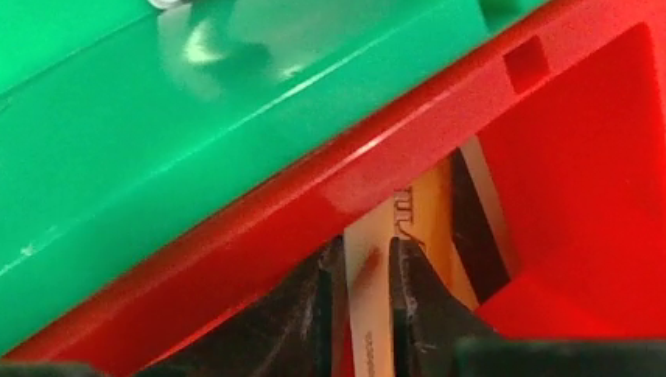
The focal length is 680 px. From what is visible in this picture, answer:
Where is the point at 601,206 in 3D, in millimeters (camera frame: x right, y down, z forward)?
(62, 4, 151)

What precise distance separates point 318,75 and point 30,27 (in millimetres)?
81

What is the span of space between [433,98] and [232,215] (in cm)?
3.1

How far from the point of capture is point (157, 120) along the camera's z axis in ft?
0.31

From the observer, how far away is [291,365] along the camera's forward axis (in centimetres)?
8.1

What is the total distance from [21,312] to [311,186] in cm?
3.6

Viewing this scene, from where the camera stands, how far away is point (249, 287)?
0.294ft

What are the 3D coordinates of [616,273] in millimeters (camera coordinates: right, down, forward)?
(70, 21, 161)

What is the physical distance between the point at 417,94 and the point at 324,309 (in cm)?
4.1

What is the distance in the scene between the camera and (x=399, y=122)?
9.1 centimetres

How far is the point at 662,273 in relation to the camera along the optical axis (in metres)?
0.14

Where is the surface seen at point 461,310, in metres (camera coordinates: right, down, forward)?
(0.019, 0.018, 0.097)

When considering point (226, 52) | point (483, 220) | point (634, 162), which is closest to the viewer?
point (226, 52)

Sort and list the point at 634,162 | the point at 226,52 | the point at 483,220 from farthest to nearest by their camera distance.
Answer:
the point at 483,220 > the point at 634,162 > the point at 226,52

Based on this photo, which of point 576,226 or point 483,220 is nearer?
point 576,226

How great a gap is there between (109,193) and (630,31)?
0.09 metres

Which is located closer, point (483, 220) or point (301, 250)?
point (301, 250)

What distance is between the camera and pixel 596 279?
173 millimetres

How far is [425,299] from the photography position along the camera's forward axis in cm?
10.1

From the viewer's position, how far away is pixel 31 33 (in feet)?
0.46

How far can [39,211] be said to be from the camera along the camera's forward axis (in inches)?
3.33

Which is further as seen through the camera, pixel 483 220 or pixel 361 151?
pixel 483 220
